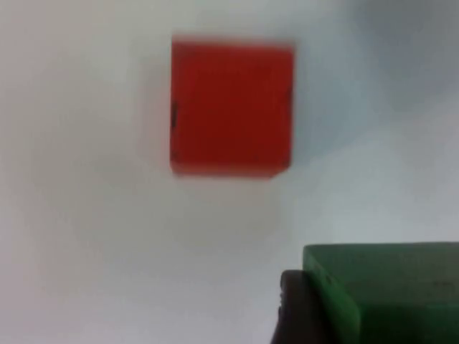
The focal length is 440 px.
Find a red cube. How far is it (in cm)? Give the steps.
Position in the image: (232, 92)
Edges: (171, 106), (291, 109)
Size in the image = sqrt((291 - 171)**2 + (109 - 106)**2) = 120 px
Real size ~ 5.0 cm
Depth = focal length * real size / size in the image = 440 * 5.0 / 120 = 18.3 cm
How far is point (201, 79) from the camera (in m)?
0.18
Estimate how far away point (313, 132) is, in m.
0.24
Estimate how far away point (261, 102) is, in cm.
18.3
